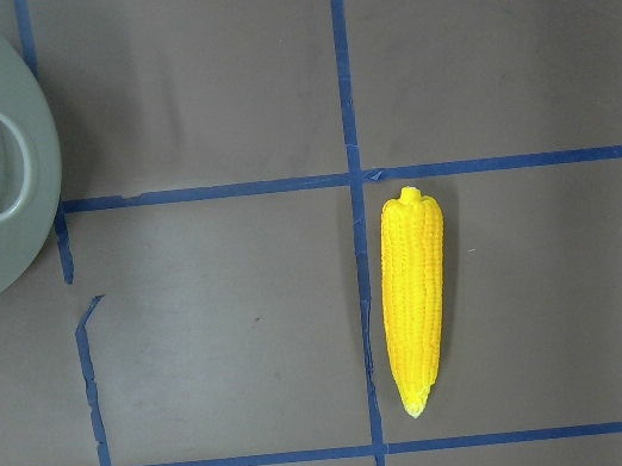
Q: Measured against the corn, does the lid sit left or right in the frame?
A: left
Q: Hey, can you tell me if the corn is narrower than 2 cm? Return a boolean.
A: false
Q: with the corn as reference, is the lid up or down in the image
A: up
